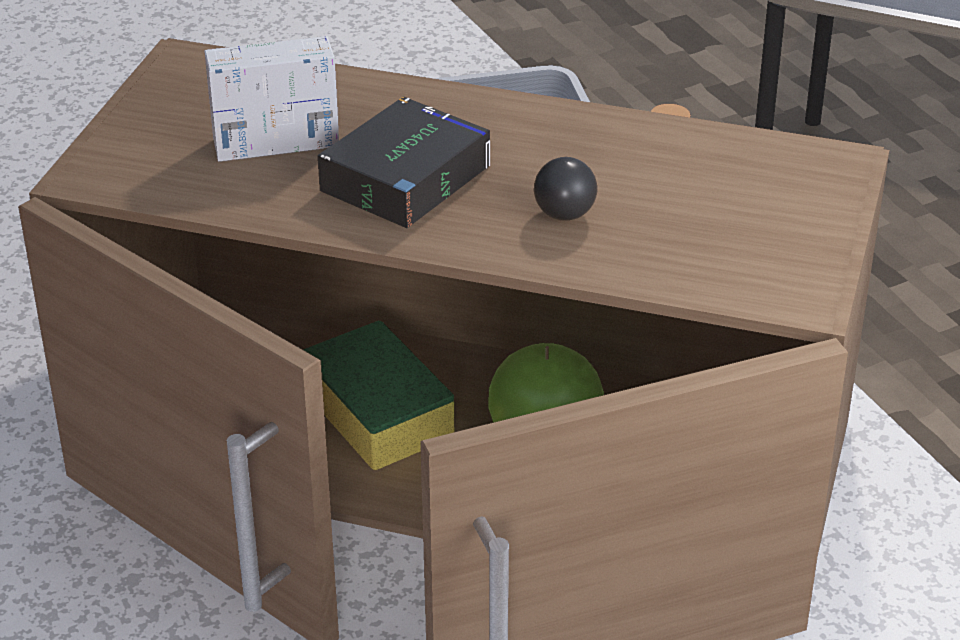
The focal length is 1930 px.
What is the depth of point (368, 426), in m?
1.344
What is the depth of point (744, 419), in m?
1.112
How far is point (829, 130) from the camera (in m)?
3.385
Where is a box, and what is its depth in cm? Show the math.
Position in the image: (272, 98)
Endpoints: (210, 105), (335, 91)
Size in the image = sqrt((335 - 210)^2 + (105 - 91)^2) = 126 px
Actual size: about 8.1 cm
Depth = focal length * actual size / size in the image = 1930 * 8.1 / 126 = 124.1 cm
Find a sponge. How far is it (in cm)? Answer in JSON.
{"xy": [381, 394], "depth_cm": 137.0}
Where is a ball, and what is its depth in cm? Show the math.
Position in the image: (565, 188)
Endpoints: (566, 157), (566, 220)
Size in the image = 220 - 157 = 63 px
Actual size: about 3.9 cm
Depth = focal length * actual size / size in the image = 1930 * 3.9 / 63 = 119.5 cm
